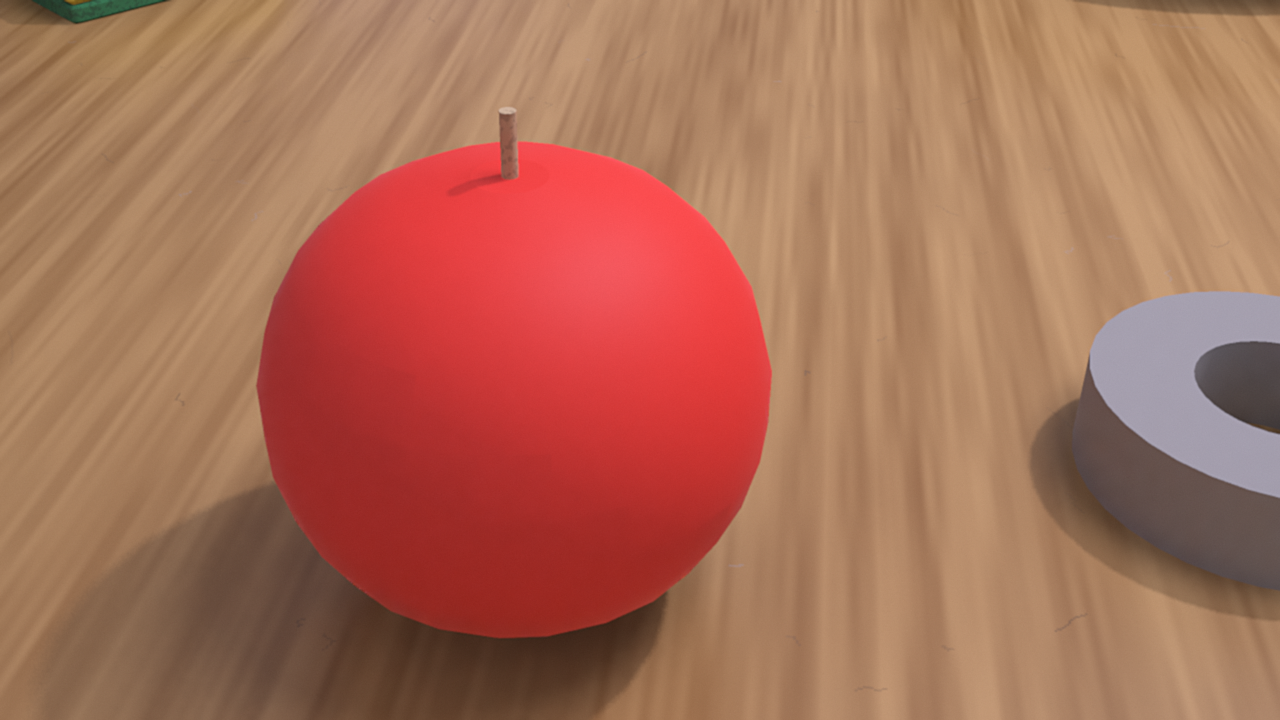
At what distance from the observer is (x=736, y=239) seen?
13.85 inches

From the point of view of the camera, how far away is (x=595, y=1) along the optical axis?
0.491 meters

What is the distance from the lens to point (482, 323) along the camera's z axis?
0.194 metres

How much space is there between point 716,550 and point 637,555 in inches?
2.06

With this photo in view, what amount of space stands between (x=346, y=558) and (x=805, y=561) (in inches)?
3.28

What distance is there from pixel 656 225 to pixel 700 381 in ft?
0.079

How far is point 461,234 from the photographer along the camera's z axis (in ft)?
0.660

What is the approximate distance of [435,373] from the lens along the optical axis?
0.193m

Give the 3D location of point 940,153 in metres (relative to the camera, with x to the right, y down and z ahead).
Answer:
(0.081, -0.056, 0.394)

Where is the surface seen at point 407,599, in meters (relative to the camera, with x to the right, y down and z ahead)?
(-0.033, 0.034, 0.210)

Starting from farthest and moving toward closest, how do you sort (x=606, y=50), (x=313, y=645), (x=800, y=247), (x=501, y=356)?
(x=606, y=50) > (x=800, y=247) > (x=313, y=645) > (x=501, y=356)

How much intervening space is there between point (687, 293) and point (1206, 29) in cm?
33.8

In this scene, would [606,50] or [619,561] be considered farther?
[606,50]

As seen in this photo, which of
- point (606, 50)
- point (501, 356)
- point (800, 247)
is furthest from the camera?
point (606, 50)

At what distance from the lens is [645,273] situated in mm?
203

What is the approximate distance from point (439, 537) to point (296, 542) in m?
0.066

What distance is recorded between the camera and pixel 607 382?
0.195 metres

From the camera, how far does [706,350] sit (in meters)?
0.205

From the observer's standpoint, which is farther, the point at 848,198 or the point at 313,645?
the point at 848,198

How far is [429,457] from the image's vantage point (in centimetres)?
19.4

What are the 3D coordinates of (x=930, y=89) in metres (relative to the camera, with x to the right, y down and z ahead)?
(0.086, -0.080, 0.431)

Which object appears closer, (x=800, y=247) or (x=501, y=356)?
(x=501, y=356)

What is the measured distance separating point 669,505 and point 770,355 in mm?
109
